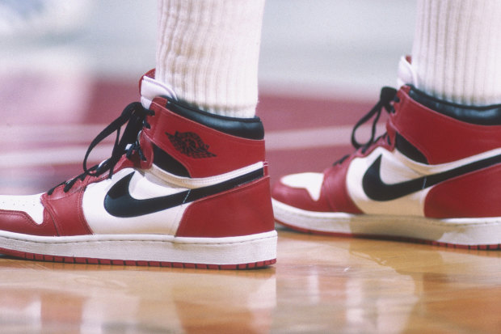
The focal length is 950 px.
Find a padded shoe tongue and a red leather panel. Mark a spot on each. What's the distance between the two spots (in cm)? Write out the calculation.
Padded shoe tongue: pixel (153, 89), depth ≈ 100.3 cm
Red leather panel: pixel (209, 137), depth ≈ 98.4 cm
Difference across the image ≈ 7.8 cm
Depth difference = 100.3 − 98.4 = 1.9 cm
Total distance = √(difference across the image² + depth difference²) = √(7.8² + 1.9²) = 8.0 cm
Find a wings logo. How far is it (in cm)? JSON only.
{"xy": [190, 145], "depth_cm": 98.8}
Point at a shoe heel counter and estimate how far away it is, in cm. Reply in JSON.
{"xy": [230, 213], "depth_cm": 99.8}
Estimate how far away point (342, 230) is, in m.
1.264
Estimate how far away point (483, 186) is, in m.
1.141
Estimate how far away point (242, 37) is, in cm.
98.6
